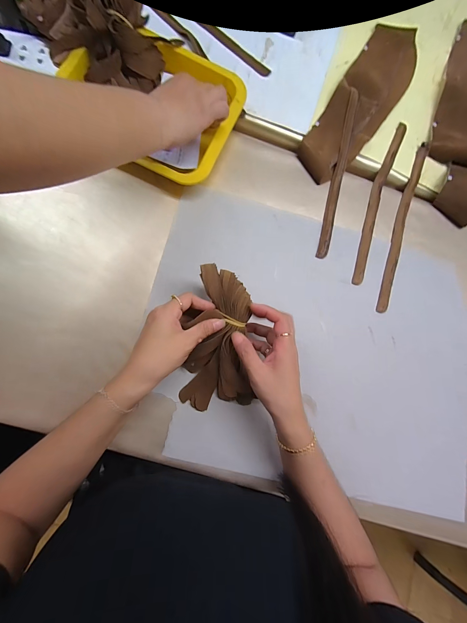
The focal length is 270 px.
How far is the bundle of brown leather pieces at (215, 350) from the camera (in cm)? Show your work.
Edge pixels: (201, 265), (207, 408)
Actual size ≈ 18.9 cm
Size in the image = √((207 − 201)² + (408 − 265)²) = 143 px
Distance = focal length × actual size / size in the image = 270 × 18.9 / 143 = 35.7 cm
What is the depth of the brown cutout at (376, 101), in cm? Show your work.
Edge pixels: (412, 28), (312, 179)
Actual size ≈ 32.0 cm
Size in the image = √((412 − 312)² + (179 − 28)²) = 181 px
Distance = focal length × actual size / size in the image = 270 × 32.0 / 181 = 47.7 cm
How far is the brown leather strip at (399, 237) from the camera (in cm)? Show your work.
Edge pixels: (421, 145), (378, 312)
Actual size ≈ 29.8 cm
Size in the image = √((421 − 378)² + (312 − 145)²) = 172 px
Distance = focal length × actual size / size in the image = 270 × 29.8 / 172 = 46.8 cm
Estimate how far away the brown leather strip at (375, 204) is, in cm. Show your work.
Edge pixels: (400, 122), (353, 284)
Actual size ≈ 28.9 cm
Size in the image = √((400 − 353)² + (284 − 122)²) = 169 px
Distance = focal length × actual size / size in the image = 270 × 28.9 / 169 = 46.2 cm
